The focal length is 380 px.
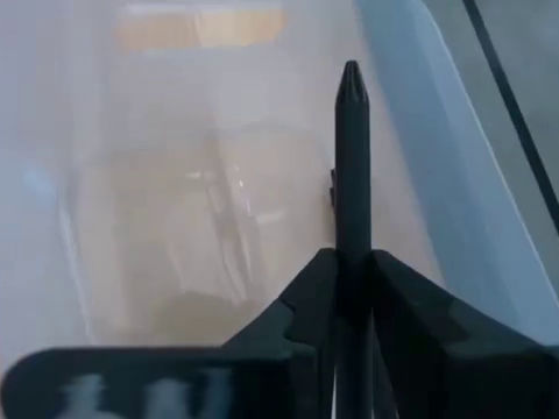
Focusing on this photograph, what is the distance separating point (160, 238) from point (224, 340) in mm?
49

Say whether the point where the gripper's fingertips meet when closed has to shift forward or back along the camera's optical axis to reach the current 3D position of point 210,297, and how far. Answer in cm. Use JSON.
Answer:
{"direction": "forward", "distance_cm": 4.9}

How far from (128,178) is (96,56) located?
61 millimetres

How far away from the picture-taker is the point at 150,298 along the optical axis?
0.495 ft

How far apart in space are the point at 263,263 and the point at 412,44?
0.170m

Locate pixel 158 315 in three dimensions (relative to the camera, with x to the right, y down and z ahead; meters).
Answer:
(-0.046, 0.041, 0.150)

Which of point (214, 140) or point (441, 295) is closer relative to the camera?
point (441, 295)

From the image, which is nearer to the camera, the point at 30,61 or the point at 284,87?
the point at 30,61

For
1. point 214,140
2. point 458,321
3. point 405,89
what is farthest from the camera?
point 405,89

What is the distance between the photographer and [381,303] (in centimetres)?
8.8

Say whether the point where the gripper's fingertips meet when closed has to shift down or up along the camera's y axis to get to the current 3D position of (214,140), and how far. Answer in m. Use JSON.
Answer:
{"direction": "up", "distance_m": 0.050}

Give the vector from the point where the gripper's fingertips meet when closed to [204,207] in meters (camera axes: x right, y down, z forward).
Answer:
(-0.053, -0.019, 0.059)

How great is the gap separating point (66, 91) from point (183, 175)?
0.196 feet

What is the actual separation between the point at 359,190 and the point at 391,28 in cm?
18.2

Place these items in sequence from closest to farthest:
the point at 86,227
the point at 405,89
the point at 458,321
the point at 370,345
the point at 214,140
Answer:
the point at 458,321
the point at 370,345
the point at 86,227
the point at 214,140
the point at 405,89

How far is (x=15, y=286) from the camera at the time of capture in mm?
142

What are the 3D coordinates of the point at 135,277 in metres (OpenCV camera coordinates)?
(-0.055, 0.027, 0.152)

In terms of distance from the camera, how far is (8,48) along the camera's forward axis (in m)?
0.167

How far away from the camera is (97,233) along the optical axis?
15.3 centimetres

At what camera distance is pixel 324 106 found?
200 mm

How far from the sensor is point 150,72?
180 mm

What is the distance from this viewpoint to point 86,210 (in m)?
0.155

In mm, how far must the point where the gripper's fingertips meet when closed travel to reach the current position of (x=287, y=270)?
63

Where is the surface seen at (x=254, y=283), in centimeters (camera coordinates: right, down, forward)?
(-1.0, 3.2, 16.2)

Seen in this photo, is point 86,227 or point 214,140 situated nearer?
point 86,227

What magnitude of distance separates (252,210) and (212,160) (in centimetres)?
2.9

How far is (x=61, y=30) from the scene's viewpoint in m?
0.175
